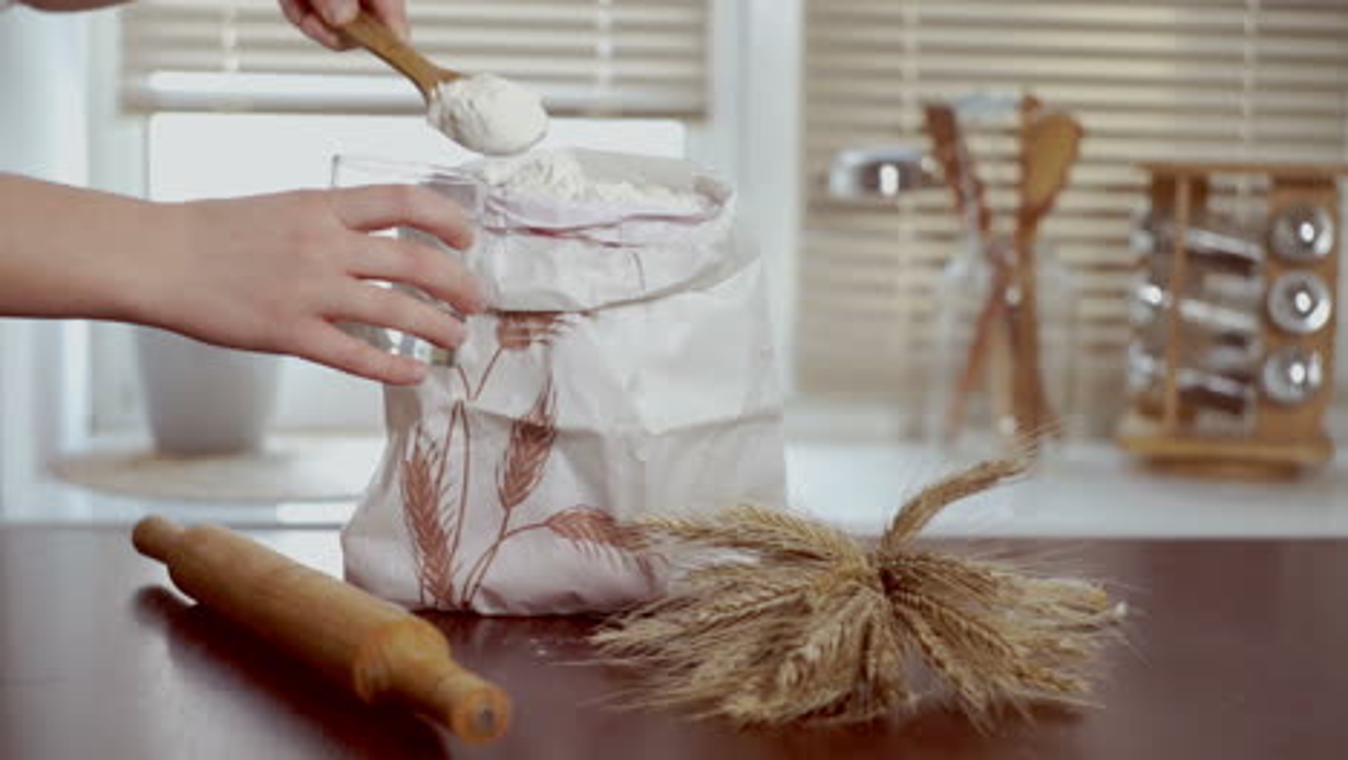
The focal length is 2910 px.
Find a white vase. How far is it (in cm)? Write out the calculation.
Pixel: (205, 395)
Opposite edges: (139, 364), (266, 424)
Apparent size = sqrt((266 - 139)^2 + (424 - 364)^2) = 140 px
Real size: about 12.5 cm
Depth = focal length * real size / apparent size = 2910 * 12.5 / 140 = 259.8 cm
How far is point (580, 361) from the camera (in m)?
1.396
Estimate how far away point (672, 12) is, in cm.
282.7
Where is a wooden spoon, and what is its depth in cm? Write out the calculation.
Pixel: (1035, 205)
Opposite edges: (1023, 433), (1047, 113)
Apparent size = sqrt((1047 - 1023)^2 + (433 - 113)^2) = 321 px
Real size: about 28.4 cm
Depth = focal length * real size / apparent size = 2910 * 28.4 / 321 = 257.5 cm
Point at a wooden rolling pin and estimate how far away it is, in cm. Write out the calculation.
Pixel: (329, 626)
Opposite edges: (136, 525), (508, 724)
Apparent size = sqrt((508 - 136)^2 + (724 - 525)^2) = 422 px
Real size: about 18.8 cm
Depth = focal length * real size / apparent size = 2910 * 18.8 / 422 = 129.6 cm
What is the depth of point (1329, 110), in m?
2.866
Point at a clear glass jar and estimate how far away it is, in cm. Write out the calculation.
Pixel: (992, 384)
Opposite edges: (980, 456), (1009, 243)
Apparent size = sqrt((1009 - 980)^2 + (456 - 243)^2) = 215 px
Real size: about 19.6 cm
Depth = focal length * real size / apparent size = 2910 * 19.6 / 215 = 265.3 cm
